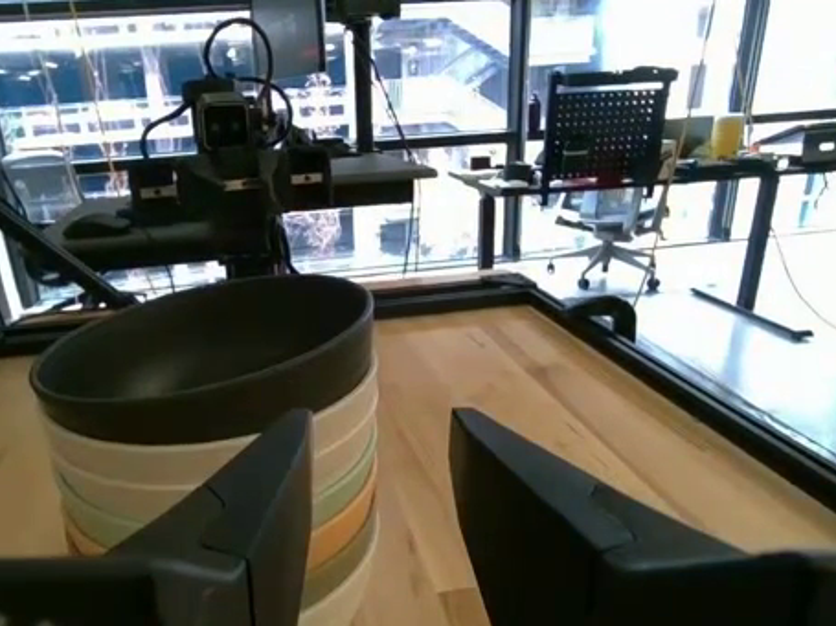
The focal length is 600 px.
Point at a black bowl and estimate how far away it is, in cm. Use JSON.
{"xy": [192, 368], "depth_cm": 32.7}
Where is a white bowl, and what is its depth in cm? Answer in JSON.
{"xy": [138, 465], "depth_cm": 21.4}
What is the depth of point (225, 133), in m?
0.551
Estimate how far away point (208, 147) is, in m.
0.548
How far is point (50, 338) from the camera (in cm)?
77.6
